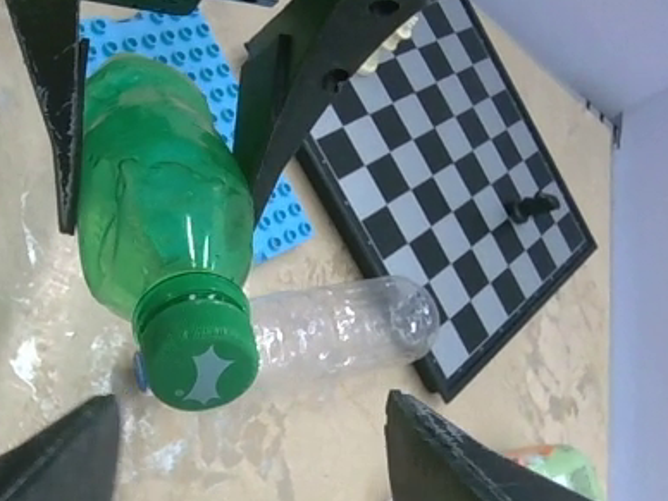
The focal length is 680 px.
Query: Relative to the green bottle near (164,197), is steering to the left a move toward or away from it?
Result: Toward.
Query: Would the green cap near (191,322) have a bigger row number than the green bottle near (164,197) in an image array where row 0 is the top?
Result: Yes.
Query: If you read the image row by row starting at the top edge, which of the green cap near (191,322) or the green bottle near (164,197) comes up first?
Result: The green bottle.
